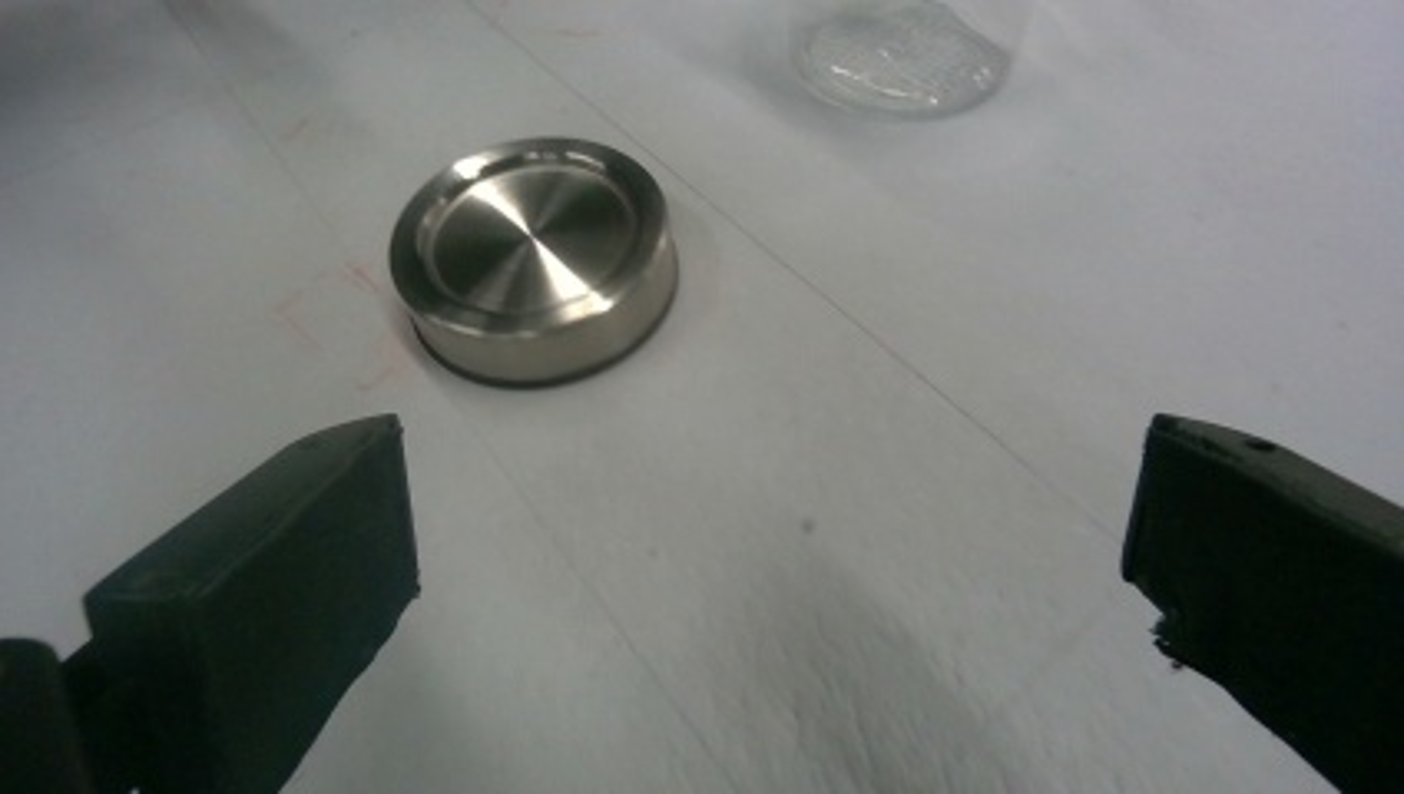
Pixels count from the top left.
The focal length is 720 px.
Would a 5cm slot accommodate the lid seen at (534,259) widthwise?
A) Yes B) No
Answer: B
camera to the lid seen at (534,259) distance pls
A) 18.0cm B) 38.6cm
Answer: A
